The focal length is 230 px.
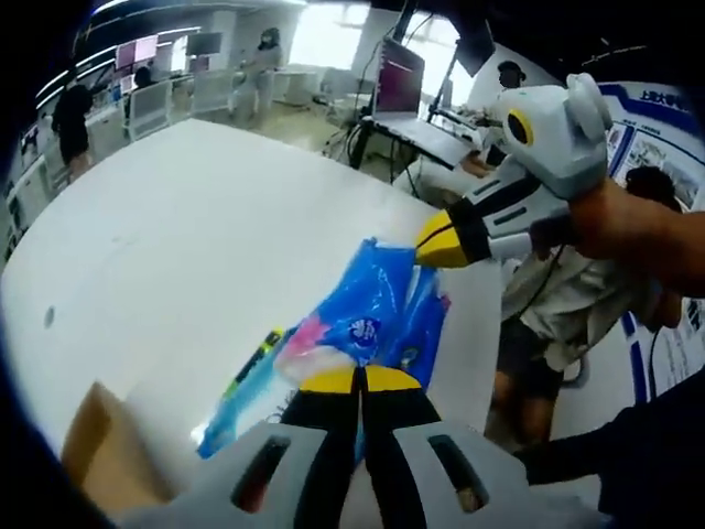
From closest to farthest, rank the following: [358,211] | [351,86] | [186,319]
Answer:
[186,319] < [358,211] < [351,86]

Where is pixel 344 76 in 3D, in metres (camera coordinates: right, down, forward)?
(-0.310, -3.390, 3.225)

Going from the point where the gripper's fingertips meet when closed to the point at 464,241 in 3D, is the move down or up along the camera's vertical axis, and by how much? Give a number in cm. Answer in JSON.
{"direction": "up", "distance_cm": 6.5}

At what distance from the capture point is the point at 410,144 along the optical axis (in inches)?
19.81

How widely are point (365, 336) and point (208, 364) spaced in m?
0.182

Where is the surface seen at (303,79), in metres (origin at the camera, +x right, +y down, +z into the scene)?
(-1.057, -3.344, 3.181)

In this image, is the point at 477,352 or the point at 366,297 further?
the point at 477,352

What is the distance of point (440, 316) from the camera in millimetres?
163

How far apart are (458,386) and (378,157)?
265.9cm

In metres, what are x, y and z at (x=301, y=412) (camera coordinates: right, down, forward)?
(-0.020, 0.051, 0.065)

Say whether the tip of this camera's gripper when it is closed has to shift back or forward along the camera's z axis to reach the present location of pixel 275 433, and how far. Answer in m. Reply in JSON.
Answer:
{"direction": "back", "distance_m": 0.074}

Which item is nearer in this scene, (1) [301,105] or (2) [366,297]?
(2) [366,297]

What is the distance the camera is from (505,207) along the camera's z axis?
16.3cm

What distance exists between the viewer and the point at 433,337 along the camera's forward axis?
0.508ft

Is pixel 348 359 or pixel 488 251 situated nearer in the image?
pixel 348 359

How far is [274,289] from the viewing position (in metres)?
0.266

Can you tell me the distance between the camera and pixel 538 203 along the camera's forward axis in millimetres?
122

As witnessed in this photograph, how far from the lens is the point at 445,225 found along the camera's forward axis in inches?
6.85

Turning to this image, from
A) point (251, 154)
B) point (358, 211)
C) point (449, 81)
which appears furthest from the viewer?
point (449, 81)

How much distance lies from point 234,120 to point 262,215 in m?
2.833

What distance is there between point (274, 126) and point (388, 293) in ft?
11.157

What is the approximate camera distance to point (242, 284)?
0.257 metres

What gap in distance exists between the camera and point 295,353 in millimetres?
117

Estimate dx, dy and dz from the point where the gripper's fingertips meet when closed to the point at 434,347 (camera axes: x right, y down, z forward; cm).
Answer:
(5.5, 1.1, 2.9)

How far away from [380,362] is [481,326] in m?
0.255

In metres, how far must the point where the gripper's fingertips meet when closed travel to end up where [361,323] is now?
0.017

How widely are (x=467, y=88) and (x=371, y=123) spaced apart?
4.157 m
